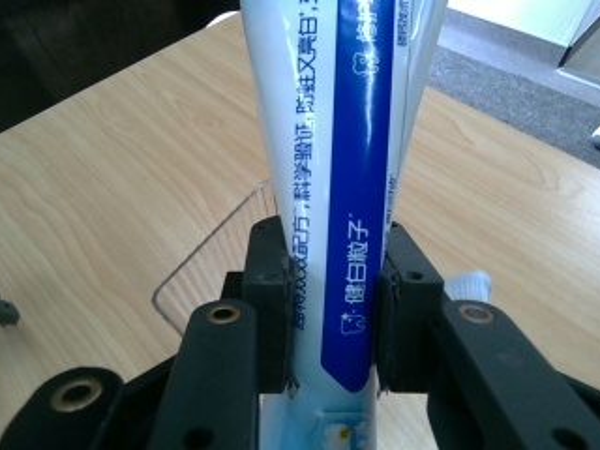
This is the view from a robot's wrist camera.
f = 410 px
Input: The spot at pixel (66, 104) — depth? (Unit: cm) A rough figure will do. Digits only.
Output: 46
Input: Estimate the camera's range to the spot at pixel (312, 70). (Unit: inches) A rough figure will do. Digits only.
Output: 3
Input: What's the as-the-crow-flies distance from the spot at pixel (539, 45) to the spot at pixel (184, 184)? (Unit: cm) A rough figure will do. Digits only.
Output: 150
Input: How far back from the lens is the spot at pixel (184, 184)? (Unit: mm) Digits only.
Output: 377
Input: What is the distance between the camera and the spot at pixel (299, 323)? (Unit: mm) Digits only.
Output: 84
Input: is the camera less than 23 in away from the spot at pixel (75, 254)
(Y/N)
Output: Y
